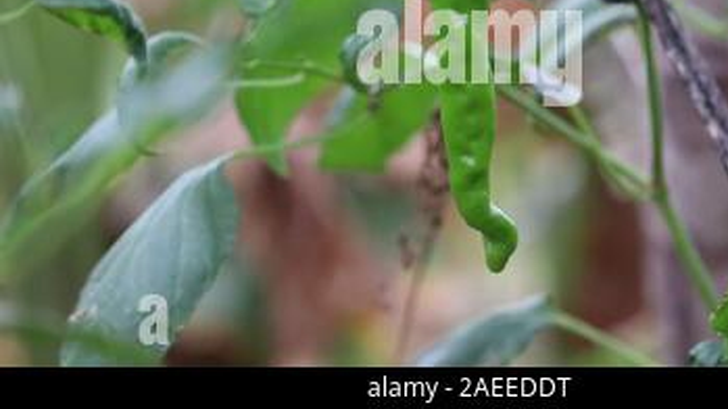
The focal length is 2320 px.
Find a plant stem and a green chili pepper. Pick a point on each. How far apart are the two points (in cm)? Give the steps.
Plant stem: at (662, 180), depth: about 57.7 cm
Green chili pepper: at (464, 1), depth: about 49.7 cm
Gap across the image: about 6.5 cm
Depth gap = 57.7 - 49.7 = 8.0 cm
Distance = sqrt(gap across the image^2 + depth gap^2) = sqrt(6.5^2 + 8.0^2) = 10.3 cm
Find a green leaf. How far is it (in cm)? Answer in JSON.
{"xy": [309, 38], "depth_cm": 57.7}
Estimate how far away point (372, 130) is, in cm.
63.3
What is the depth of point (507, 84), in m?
0.56
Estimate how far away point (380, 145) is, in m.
0.64
